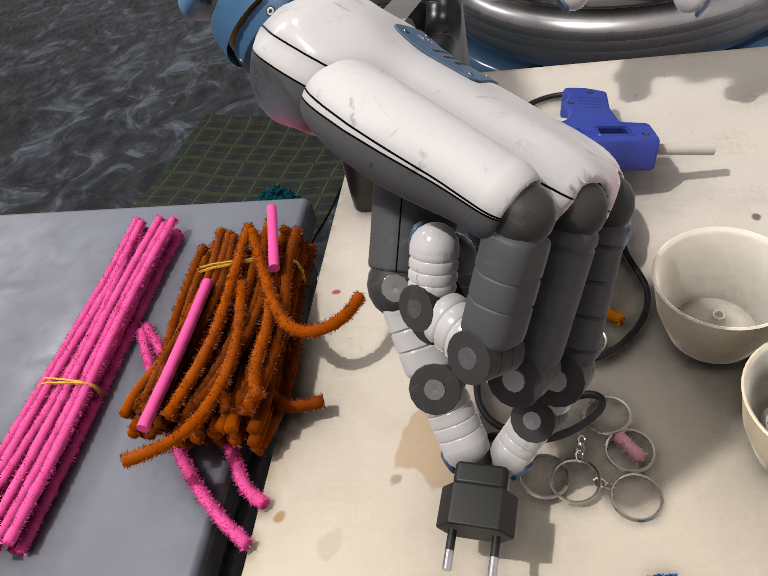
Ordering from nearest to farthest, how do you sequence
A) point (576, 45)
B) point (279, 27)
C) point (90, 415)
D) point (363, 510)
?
point (279, 27)
point (363, 510)
point (90, 415)
point (576, 45)

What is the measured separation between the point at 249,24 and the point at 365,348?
0.703 feet

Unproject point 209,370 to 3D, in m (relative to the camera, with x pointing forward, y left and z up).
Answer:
(0.393, 0.096, -0.045)

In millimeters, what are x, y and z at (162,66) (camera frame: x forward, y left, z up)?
(1588, 493, 493)

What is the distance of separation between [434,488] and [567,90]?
1.037ft

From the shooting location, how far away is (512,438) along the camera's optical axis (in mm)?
317

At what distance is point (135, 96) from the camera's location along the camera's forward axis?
1519 mm

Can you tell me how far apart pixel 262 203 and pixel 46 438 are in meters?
0.235

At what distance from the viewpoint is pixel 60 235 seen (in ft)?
1.919

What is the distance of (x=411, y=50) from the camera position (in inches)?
10.24

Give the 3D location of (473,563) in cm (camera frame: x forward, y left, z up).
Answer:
(33.4, -4.2, -12.9)

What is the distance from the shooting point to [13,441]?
1.386 ft

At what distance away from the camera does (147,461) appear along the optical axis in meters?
0.420

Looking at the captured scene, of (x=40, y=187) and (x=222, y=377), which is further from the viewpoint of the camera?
(x=40, y=187)

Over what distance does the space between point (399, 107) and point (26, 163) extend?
139.7 centimetres

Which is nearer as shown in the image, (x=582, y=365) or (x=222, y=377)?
(x=582, y=365)

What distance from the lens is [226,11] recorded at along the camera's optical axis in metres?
0.272

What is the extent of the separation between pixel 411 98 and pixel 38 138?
4.777 ft

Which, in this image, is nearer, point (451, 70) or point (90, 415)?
point (451, 70)

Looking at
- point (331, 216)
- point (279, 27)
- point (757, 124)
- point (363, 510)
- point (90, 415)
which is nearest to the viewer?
point (279, 27)

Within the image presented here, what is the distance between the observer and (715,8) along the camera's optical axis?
92.8cm

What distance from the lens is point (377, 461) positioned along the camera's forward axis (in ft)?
1.243

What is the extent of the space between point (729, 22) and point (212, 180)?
837mm
